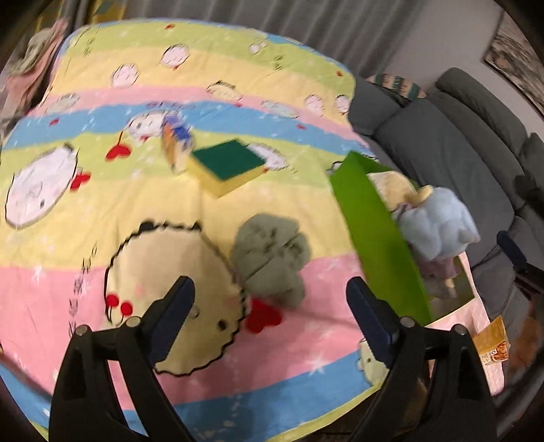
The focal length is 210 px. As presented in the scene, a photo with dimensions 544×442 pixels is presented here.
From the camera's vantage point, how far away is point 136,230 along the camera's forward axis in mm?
178

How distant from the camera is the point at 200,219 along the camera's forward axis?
21.4 cm

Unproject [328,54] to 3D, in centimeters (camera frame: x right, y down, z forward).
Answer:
(32.3, -97.1, 87.7)

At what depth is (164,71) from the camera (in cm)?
37.1

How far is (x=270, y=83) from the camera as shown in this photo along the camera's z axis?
1.672 ft

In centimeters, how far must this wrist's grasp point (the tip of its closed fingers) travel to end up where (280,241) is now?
6.9

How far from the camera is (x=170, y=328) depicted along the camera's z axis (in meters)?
0.074

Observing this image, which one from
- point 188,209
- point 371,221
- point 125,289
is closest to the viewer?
point 125,289

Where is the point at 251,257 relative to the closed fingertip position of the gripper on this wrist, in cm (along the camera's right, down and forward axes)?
(-1.8, -0.5, 4.6)

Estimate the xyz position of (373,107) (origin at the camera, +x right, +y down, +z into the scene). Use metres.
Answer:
(0.426, -0.490, 0.714)

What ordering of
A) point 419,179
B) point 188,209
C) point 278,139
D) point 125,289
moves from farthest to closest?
point 419,179
point 278,139
point 188,209
point 125,289

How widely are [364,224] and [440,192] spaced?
4.64 inches

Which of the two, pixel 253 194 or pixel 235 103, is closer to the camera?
pixel 253 194

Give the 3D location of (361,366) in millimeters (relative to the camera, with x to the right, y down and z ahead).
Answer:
(94, 151, 167)

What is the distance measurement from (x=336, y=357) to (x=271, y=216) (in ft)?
0.513

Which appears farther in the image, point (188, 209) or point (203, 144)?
point (203, 144)

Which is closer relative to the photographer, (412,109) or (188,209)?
(188,209)

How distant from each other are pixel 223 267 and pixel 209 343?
0.240 feet

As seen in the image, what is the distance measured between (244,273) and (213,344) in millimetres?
67

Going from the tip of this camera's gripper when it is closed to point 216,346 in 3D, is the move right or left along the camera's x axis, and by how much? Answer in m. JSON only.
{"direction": "left", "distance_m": 0.044}

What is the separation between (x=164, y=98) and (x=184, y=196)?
0.967ft

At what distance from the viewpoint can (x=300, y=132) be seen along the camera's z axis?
0.435m

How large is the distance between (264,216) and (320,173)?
19.4cm

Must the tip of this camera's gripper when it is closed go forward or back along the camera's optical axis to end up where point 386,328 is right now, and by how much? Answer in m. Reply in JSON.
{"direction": "back", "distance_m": 0.066}

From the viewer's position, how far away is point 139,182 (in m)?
0.211

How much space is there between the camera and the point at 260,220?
20.1cm

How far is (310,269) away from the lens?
0.731ft
